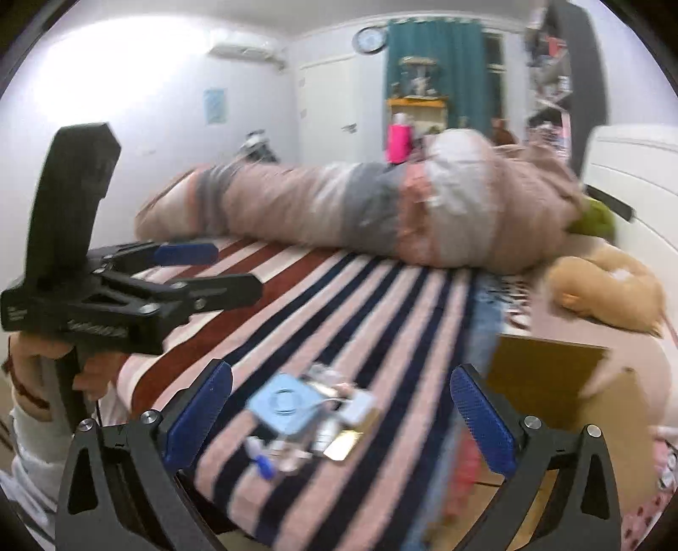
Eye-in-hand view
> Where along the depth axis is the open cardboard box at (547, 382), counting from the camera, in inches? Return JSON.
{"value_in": 7}
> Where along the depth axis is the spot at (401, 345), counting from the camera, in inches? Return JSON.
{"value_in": 16}
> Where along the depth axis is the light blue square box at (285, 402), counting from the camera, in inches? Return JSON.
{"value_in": 12}
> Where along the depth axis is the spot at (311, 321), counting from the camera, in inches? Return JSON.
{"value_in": 19}
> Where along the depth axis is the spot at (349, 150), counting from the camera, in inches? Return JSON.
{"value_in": 118}
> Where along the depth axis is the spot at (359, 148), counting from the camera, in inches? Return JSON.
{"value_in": 116}
